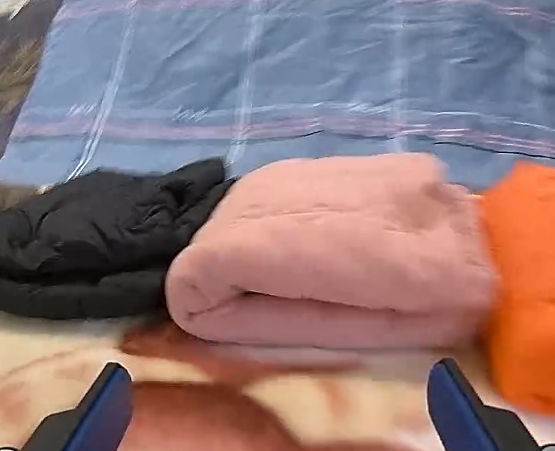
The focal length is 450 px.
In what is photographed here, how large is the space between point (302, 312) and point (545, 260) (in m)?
0.19

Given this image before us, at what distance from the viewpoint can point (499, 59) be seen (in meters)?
0.84

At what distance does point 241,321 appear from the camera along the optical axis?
0.29 metres

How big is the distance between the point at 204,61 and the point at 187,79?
0.06 metres

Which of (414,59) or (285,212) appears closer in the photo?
(285,212)

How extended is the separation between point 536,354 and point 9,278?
0.38 m

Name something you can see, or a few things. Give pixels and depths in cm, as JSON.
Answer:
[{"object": "folded black quilted puffer jacket", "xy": [91, 240], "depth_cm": 31.0}]

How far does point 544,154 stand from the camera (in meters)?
0.79

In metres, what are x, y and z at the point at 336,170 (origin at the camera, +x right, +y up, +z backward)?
(0.049, 0.046, -0.370)

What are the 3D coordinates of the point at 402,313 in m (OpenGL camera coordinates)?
(0.081, -0.057, -0.282)

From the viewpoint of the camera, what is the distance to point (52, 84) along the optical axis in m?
0.96

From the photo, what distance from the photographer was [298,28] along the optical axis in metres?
0.92

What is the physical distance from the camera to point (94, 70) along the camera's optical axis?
0.96 metres

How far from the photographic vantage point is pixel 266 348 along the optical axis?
0.30 meters

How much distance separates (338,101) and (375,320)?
2.237 ft

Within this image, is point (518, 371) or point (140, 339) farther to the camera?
point (140, 339)

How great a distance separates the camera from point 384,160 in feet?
1.27
